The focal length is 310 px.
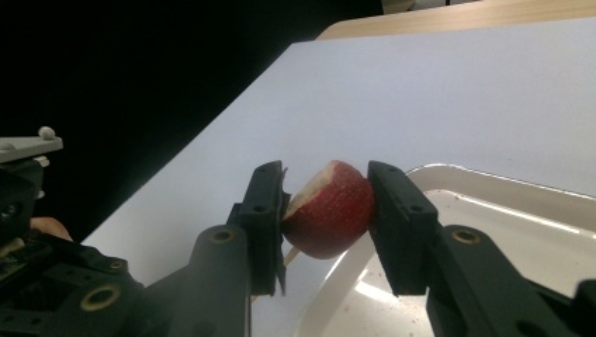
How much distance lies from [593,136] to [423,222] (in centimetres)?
18.2

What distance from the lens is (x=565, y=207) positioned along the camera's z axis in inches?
5.89

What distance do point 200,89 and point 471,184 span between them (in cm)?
57.1

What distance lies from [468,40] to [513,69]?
0.232 feet

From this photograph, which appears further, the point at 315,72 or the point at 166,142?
the point at 166,142

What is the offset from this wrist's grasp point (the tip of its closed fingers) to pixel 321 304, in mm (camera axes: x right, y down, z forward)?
(5, 71, 60)

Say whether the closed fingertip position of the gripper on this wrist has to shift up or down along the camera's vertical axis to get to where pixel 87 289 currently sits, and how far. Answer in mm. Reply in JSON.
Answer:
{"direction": "down", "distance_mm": 17}

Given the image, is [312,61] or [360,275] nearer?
[360,275]

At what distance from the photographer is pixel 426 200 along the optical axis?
0.256 ft

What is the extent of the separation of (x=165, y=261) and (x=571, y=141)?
0.323m

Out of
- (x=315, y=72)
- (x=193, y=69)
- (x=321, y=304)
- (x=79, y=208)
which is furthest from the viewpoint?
(x=193, y=69)

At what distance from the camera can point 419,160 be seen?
0.226 metres

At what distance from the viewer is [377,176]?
9.2 centimetres

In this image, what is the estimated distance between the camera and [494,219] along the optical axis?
6.72 inches

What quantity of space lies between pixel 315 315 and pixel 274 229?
115mm

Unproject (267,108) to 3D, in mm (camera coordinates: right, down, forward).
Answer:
(-39, -77, 399)

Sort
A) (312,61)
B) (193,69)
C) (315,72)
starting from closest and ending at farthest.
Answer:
1. (315,72)
2. (312,61)
3. (193,69)

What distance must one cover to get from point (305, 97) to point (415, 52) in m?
0.131

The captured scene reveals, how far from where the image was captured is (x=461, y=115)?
0.779 ft

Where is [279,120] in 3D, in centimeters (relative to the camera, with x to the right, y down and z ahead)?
(-2.2, -5.7, 36.5)

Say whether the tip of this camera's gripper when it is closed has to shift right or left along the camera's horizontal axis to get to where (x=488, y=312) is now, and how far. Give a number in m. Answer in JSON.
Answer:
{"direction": "right", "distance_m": 0.022}

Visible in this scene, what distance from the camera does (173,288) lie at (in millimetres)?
64

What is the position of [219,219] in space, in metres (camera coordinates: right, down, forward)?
(-0.073, 0.049, 0.288)

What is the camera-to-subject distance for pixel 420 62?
0.311 meters

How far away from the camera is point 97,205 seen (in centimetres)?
56.1

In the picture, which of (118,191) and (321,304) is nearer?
(321,304)

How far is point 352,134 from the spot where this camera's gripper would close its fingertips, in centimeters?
18.1
